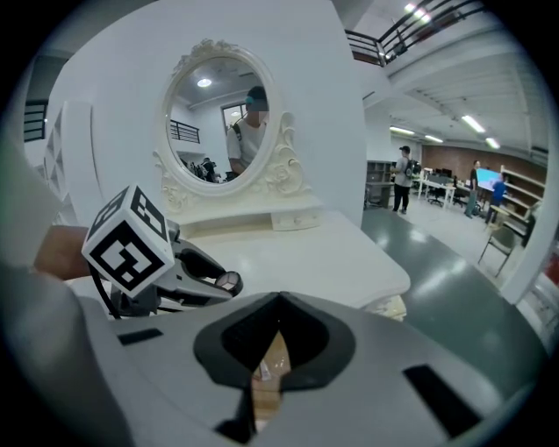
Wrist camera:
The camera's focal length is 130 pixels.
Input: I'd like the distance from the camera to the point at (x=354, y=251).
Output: Maybe 31.1 cm.
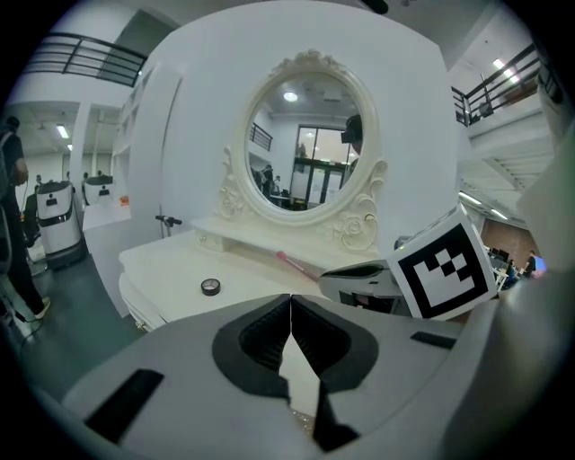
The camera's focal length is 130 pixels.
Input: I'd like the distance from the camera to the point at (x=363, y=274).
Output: Maybe 17.4 cm.
